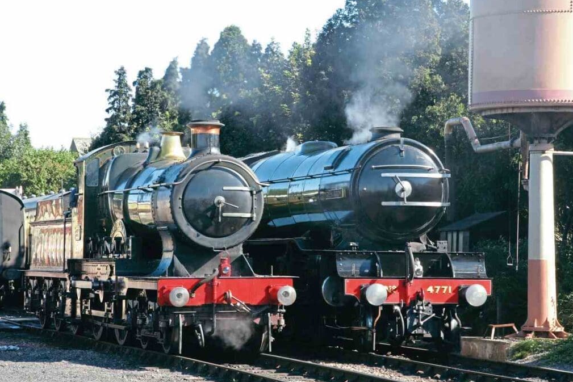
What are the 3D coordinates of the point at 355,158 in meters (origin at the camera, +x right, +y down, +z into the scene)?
(1.01, -0.47, 12.80)

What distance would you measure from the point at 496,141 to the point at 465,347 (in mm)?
9489

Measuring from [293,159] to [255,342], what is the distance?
3.64 metres

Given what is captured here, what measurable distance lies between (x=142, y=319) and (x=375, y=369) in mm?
3395

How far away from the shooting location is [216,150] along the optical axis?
12805mm

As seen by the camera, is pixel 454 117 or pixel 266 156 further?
pixel 454 117

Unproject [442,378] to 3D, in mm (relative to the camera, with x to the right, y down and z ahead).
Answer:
(1946, 2336, 10907)

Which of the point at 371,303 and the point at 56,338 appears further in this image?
the point at 56,338

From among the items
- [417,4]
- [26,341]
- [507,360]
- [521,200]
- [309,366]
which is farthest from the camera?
[417,4]

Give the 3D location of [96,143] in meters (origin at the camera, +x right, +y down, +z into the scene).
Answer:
(-8.55, -2.12, 39.44)

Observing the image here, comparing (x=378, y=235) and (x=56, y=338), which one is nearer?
(x=378, y=235)

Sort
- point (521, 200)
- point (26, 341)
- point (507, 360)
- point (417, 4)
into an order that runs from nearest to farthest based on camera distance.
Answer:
point (507, 360) < point (26, 341) < point (521, 200) < point (417, 4)

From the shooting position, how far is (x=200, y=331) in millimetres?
11759

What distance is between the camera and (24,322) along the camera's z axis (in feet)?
65.8

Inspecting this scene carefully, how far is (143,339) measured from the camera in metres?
13.2

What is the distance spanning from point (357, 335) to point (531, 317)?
3.49 metres

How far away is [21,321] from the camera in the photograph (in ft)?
66.3

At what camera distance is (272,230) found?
583 inches

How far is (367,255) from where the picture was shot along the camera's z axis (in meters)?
12.6

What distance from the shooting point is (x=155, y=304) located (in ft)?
39.2

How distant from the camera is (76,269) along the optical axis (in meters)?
15.2

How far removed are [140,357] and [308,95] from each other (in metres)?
20.3

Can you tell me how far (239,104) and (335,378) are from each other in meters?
27.5
